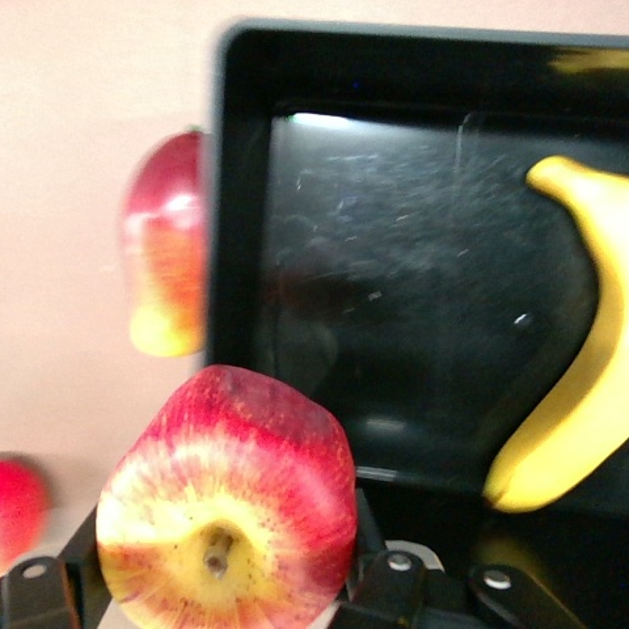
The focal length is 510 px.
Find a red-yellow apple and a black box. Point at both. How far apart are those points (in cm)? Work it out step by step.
Red-yellow apple: at (224, 511), depth ≈ 11.7 cm
Black box: at (237, 197), depth ≈ 23.1 cm
Offset in the image plane ≈ 10.0 cm
Depth offset = 23.1 − 11.7 = 11.4 cm
Straight-line distance = √(offset in the image plane² + depth offset²) = √(10.0² + 11.4²) = 15.2 cm
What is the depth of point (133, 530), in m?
0.12
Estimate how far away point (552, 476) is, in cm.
26.6
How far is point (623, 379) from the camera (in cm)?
24.8
